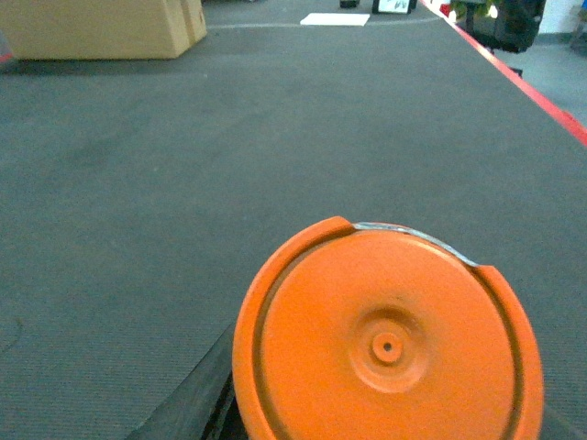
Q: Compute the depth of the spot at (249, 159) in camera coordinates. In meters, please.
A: Its depth is about 0.538 m.
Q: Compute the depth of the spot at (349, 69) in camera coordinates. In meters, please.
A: Its depth is about 0.848 m.
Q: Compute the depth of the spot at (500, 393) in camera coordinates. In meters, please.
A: Its depth is about 0.062 m.
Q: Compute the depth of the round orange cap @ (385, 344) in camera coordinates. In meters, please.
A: Its depth is about 0.063 m.
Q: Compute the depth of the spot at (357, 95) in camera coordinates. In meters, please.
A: Its depth is about 0.721 m.
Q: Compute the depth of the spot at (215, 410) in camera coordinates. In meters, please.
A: Its depth is about 0.065 m.
